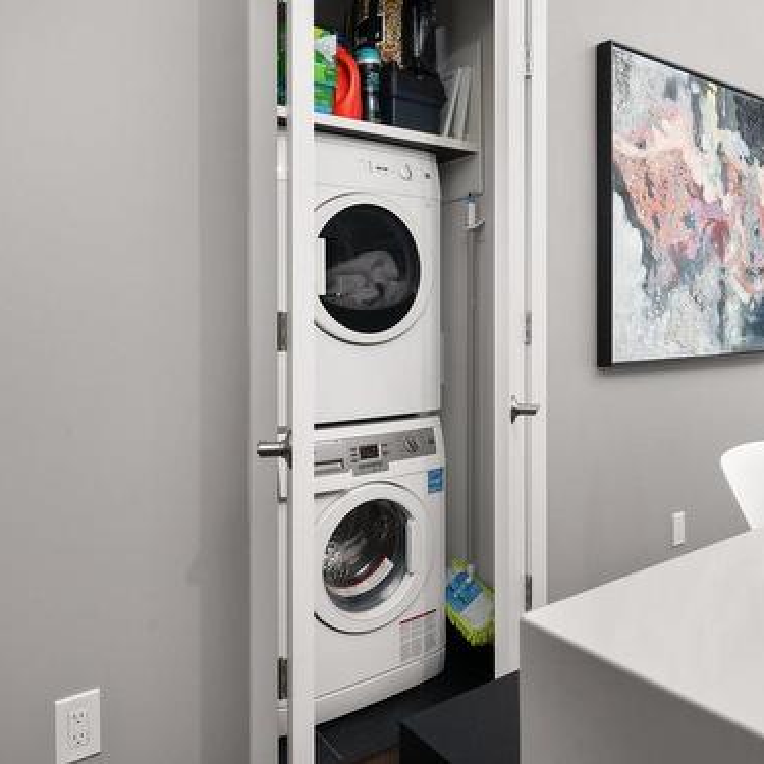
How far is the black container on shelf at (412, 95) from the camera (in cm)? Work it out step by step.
Endpoints: (413, 69), (413, 130)
True size ≈ 19.8 cm
Size in the image = 130 − 69 = 61 px
Focal length ≈ 680 px
Depth = focal length × true size / size in the image = 680 × 19.8 / 61 = 220.7 cm
